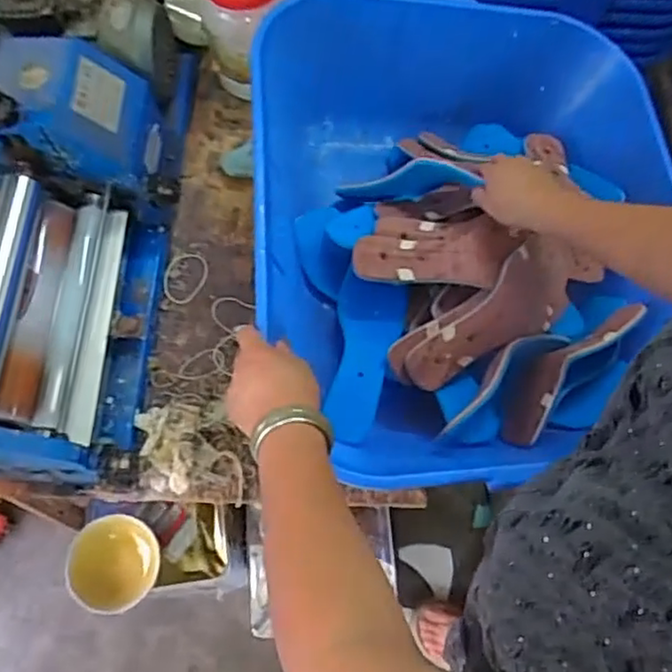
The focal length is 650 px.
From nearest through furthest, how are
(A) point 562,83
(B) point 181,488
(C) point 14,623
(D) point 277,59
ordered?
(B) point 181,488
(D) point 277,59
(A) point 562,83
(C) point 14,623

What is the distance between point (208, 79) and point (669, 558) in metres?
0.982

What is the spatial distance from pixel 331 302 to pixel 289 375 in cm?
25.2

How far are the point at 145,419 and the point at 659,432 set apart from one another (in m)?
0.606

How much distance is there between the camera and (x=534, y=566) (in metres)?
0.280

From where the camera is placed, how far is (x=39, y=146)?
2.391ft

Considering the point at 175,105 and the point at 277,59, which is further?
the point at 175,105

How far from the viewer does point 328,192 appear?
2.895 feet

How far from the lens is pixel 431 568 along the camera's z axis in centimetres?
137.7

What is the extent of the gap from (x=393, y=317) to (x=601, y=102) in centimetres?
40.5

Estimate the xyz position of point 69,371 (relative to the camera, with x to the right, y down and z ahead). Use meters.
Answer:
(-0.300, 0.040, 0.734)

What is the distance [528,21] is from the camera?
0.861 m

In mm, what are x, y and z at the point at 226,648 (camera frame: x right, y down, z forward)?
(-226, 645, 1345)

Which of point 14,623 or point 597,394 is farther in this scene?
point 14,623

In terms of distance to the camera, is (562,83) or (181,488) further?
(562,83)

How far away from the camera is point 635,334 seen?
78.4cm

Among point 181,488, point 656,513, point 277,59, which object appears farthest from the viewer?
point 277,59

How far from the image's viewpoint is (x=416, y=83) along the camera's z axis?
92.1cm

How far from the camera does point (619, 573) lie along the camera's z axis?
239mm

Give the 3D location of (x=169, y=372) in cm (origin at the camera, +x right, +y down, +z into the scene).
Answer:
(-21.3, 4.7, 83.6)

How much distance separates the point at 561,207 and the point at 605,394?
25.7 centimetres

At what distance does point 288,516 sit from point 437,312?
37.5 centimetres

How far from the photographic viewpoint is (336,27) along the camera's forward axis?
0.827m
